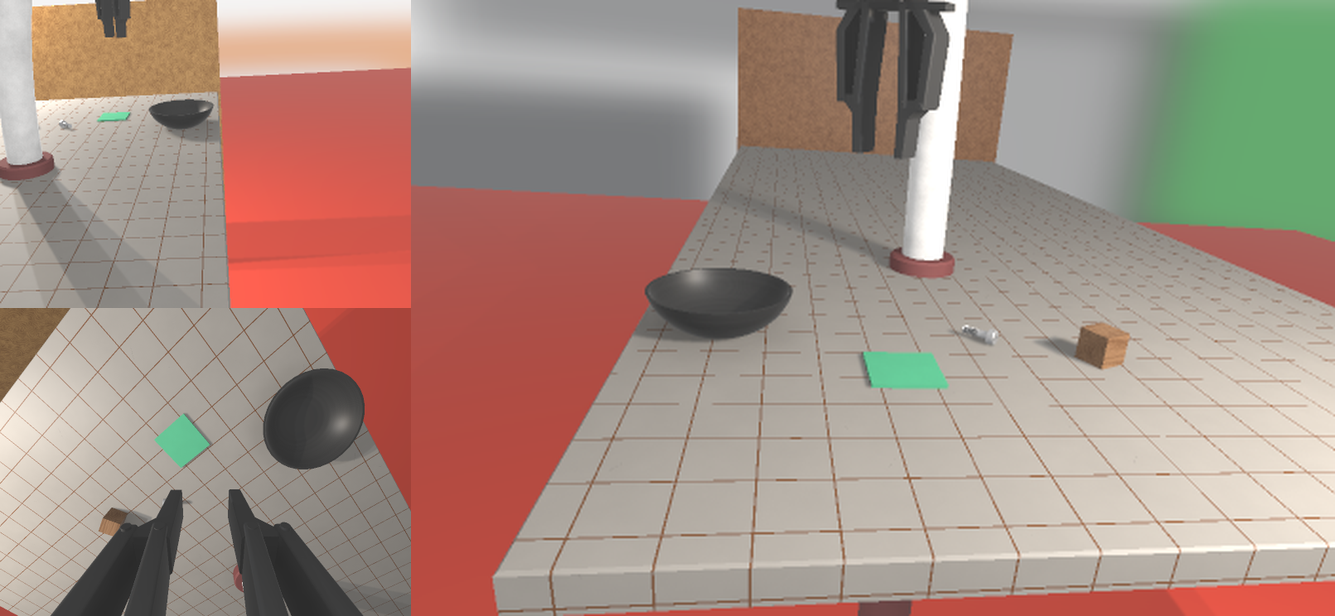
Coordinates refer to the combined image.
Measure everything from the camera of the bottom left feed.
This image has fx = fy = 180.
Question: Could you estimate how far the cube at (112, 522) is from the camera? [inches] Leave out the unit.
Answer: 12.3

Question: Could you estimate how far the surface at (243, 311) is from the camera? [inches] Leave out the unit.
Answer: 9.2

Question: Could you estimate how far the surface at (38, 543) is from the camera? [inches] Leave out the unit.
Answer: 14.6

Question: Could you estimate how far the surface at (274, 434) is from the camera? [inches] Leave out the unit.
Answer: 11.1

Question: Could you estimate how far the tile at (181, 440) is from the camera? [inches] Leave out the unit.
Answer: 11.5

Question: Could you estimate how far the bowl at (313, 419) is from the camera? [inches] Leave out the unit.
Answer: 11.0

